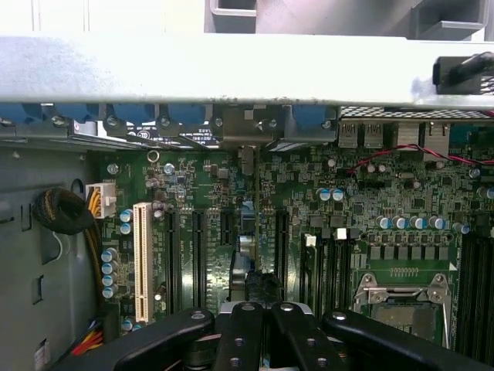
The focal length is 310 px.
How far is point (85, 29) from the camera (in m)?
0.240
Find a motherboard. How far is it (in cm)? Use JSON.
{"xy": [364, 239], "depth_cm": 23.0}
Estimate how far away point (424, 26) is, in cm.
22.2
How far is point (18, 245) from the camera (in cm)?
15.6
